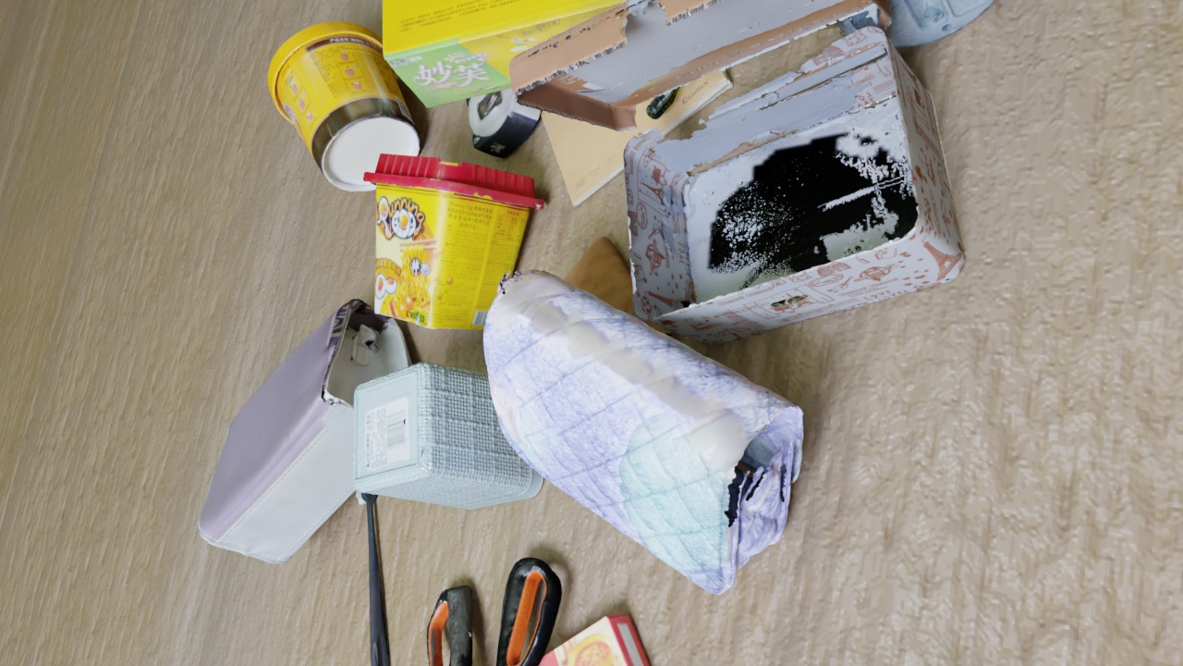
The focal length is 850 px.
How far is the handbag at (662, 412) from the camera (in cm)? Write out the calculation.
Endpoints: (483, 342), (787, 512)
Physical size: about 20.4 cm
Size in pixels = sqrt((787 - 483)^2 + (512 - 342)^2) = 348 px
Depth = focal length * physical size / size in pixels = 850 * 20.4 / 348 = 49.8 cm
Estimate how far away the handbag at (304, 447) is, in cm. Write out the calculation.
Endpoints: (362, 300), (249, 556)
Physical size: about 23.8 cm
Size in pixels = sqrt((362 - 249)^2 + (556 - 300)^2) = 280 px
Depth = focal length * physical size / size in pixels = 850 * 23.8 / 280 = 72.2 cm
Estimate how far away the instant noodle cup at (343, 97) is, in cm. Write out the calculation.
Endpoints: (276, 51), (375, 189)
Physical size: about 15.6 cm
Size in pixels = sqrt((375 - 276)^2 + (189 - 51)^2) = 170 px
Depth = focal length * physical size / size in pixels = 850 * 15.6 / 170 = 78.0 cm
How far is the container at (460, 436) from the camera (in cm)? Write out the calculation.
Endpoints: (354, 474), (540, 475)
Physical size: about 13.4 cm
Size in pixels = sqrt((540 - 354)^2 + (475 - 474)^2) = 186 px
Depth = focal length * physical size / size in pixels = 850 * 13.4 / 186 = 61.2 cm
